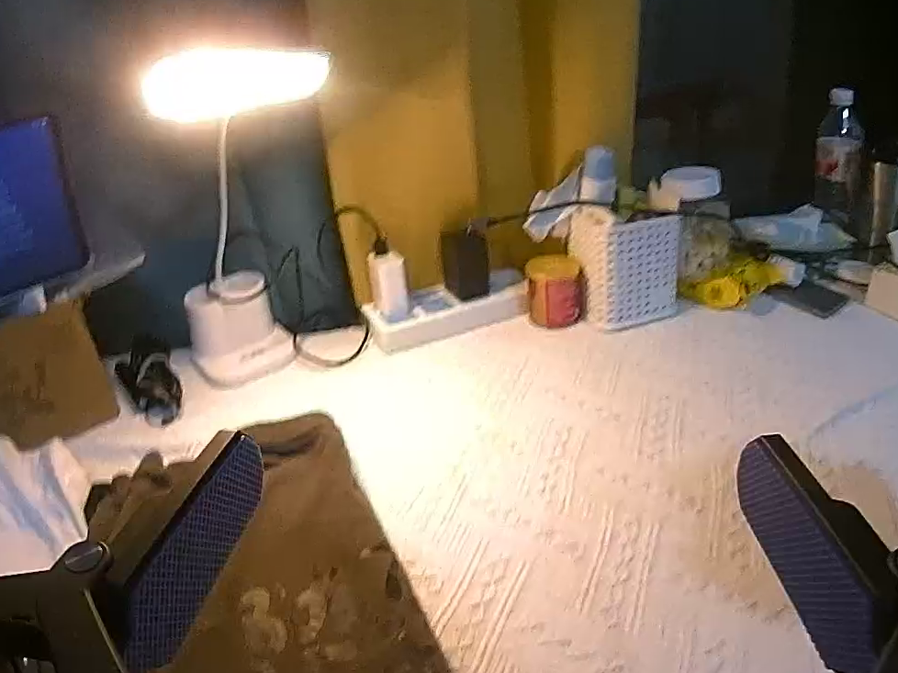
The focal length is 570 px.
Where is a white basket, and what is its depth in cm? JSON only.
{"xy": [630, 261], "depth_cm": 55.2}
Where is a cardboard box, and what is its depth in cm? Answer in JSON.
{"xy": [28, 381], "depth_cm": 35.1}
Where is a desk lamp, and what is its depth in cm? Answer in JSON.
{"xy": [237, 343], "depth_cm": 53.4}
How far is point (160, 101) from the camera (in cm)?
32.3
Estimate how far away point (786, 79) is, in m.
1.01
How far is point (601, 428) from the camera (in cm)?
43.7
